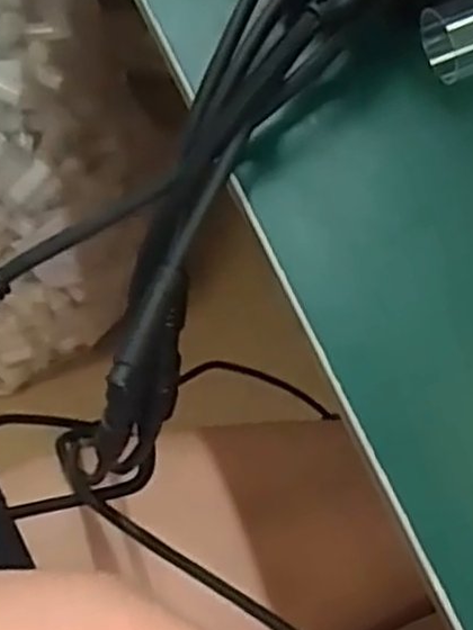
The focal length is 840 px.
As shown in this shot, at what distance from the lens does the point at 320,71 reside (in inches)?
9.06

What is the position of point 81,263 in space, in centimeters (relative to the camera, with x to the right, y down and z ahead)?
(-14.6, -5.0, 83.2)

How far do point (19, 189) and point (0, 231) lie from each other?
55 mm

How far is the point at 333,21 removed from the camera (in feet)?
0.720

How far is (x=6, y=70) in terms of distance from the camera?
70.0cm

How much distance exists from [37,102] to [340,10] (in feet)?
1.819

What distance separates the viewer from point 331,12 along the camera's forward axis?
21.4 cm

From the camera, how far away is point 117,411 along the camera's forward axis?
268mm

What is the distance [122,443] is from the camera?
11.06 inches

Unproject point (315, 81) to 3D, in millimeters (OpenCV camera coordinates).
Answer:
(22, -65, 230)

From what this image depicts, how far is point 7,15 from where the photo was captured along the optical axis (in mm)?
709

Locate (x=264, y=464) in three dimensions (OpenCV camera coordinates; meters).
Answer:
(0.015, 0.076, 0.433)

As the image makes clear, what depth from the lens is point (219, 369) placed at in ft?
1.922

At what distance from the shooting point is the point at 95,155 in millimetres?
773

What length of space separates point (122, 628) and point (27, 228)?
65.7 centimetres

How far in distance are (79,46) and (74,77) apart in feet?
0.085

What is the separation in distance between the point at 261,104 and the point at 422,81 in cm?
4.8
